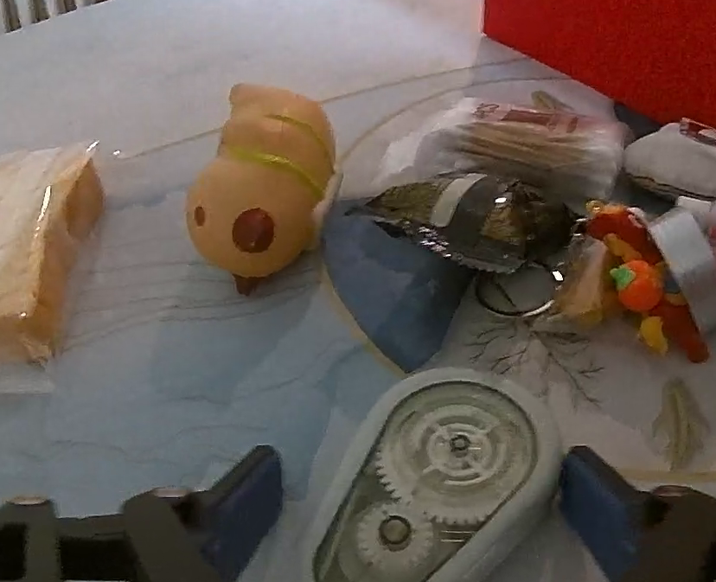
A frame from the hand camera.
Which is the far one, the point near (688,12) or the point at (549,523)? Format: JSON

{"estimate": "point near (688,12)"}

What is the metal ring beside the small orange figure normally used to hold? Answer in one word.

Keys

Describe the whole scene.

Several small items are spread over a pale, patterned surface with blue areas and fine plant designs. They include a tan figure, a clear-wrapped item, shiny packets, a colourful trinket near a metal ring, and a rounded case with gears showing. Part of a red object is at the top right, and gripper fingers show along the bottom edge.

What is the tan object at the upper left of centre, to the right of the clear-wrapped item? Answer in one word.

Toy

